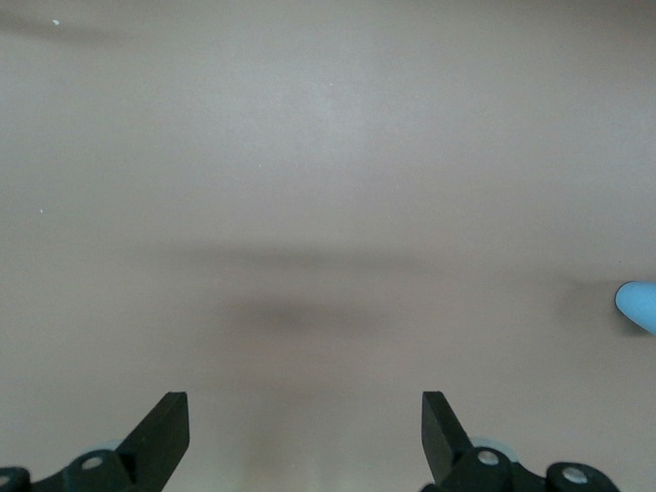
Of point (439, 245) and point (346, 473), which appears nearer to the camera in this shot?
point (439, 245)

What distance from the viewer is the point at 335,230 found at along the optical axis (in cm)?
57.1

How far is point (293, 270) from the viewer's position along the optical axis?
1.911 feet

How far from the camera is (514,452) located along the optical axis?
26.83 inches

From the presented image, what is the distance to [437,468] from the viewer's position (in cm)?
12.9

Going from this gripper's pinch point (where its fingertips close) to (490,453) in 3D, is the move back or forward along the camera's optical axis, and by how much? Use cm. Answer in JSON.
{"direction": "back", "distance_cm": 6.0}

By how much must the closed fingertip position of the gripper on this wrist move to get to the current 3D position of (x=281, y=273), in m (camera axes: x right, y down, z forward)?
(-0.063, -0.029, 0.418)

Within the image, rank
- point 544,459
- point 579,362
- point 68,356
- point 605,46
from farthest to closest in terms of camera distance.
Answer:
point 544,459 > point 579,362 > point 68,356 > point 605,46

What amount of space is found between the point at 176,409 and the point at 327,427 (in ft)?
1.852

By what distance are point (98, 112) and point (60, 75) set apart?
0.061m

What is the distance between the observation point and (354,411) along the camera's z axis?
2.116 feet

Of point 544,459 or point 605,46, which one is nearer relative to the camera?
point 605,46

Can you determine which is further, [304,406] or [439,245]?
[304,406]

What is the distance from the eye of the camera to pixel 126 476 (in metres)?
0.103

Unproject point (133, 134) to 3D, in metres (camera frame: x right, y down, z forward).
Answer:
(-0.263, -0.154, 0.526)

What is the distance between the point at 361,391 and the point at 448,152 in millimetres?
390

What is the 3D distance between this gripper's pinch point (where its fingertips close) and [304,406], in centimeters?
51.2

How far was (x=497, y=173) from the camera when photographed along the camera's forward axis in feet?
1.847

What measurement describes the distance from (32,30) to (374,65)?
1.408ft

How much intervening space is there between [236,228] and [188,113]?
16.4 cm

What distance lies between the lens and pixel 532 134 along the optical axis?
0.552m

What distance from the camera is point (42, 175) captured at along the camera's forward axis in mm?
532

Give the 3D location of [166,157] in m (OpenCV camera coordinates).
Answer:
(-0.223, -0.126, 0.535)

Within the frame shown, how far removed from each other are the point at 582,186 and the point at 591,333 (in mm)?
241

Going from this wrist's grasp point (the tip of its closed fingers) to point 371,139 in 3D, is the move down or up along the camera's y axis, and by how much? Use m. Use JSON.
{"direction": "up", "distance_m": 0.213}

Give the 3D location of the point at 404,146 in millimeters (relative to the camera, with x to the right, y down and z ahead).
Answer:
(101, -144, 547)

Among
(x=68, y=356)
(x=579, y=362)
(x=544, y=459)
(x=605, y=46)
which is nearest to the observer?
(x=605, y=46)
